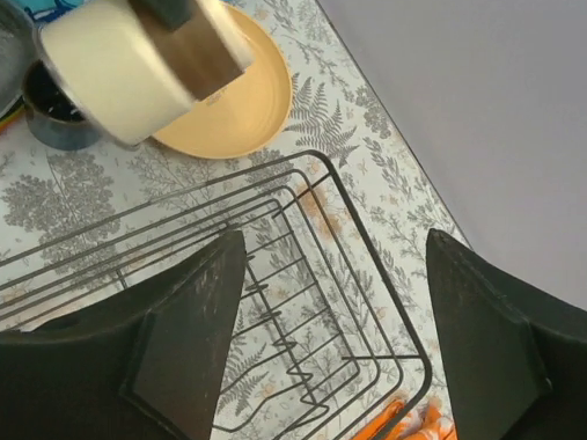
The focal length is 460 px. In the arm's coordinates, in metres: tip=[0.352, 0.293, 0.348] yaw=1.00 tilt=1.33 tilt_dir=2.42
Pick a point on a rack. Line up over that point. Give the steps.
Rack: pixel (328, 347)
Going straight down, the gripper lands at: (141, 327)
Offset right in the picture ≈ 0.196 m
Offset up in the picture ≈ -0.009 m
Picture right, in the arm's axes = (cos(yaw), sin(yaw)) = (cos(1.00), sin(1.00)) = (0.540, 0.841)
Picture up, in the arm's axes = (-sin(yaw), cos(yaw)) = (-0.841, 0.540)
Move = offset right · picture right + offset up · picture up = 0.196 · (0.540, 0.841) + (-0.009) · (-0.841, 0.540) = (0.113, 0.160) m
New position = tip + move = (0.352, 0.293) + (0.113, 0.160) = (0.465, 0.453) m
Distance to move = √(0.113² + 0.160²) = 0.196 m
Lined up to begin with (within 0.02 m)? 0.196 ≥ 0.02, so no
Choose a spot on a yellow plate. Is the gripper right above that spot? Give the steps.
Yellow plate: pixel (235, 122)
Going straight down, the gripper lands at: (141, 327)
Offset right in the picture ≈ 0.060 m
Offset up in the picture ≈ 0.226 m
Picture right, in the arm's axes = (cos(yaw), sin(yaw)) = (cos(1.00), sin(1.00)) = (0.540, 0.841)
Picture up, in the arm's axes = (-sin(yaw), cos(yaw)) = (-0.841, 0.540)
Move = offset right · picture right + offset up · picture up = 0.060 · (0.540, 0.841) + 0.226 · (-0.841, 0.540) = (-0.158, 0.173) m
New position = tip + move = (0.352, 0.293) + (-0.158, 0.173) = (0.194, 0.466) m
Distance to move = √((-0.158)² + 0.173²) = 0.234 m
Lined up (within 0.02 m)? 0.234 ≥ 0.02, so no
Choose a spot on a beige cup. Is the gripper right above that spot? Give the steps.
Beige cup: pixel (101, 56)
Going straight down, the gripper lands at: (141, 327)
Offset right in the picture ≈ -0.080 m
Offset up in the picture ≈ 0.095 m
Picture right, in the arm's axes = (cos(yaw), sin(yaw)) = (cos(1.00), sin(1.00)) = (0.540, 0.841)
Picture up, in the arm's axes = (-sin(yaw), cos(yaw)) = (-0.841, 0.540)
Move = offset right · picture right + offset up · picture up = -0.080 · (0.540, 0.841) + 0.095 · (-0.841, 0.540) = (-0.123, -0.016) m
New position = tip + move = (0.352, 0.293) + (-0.123, -0.016) = (0.229, 0.277) m
Distance to move = √((-0.123)² + (-0.016)²) = 0.124 m
Lined up (within 0.02 m)? 0.124 ≥ 0.02, so no
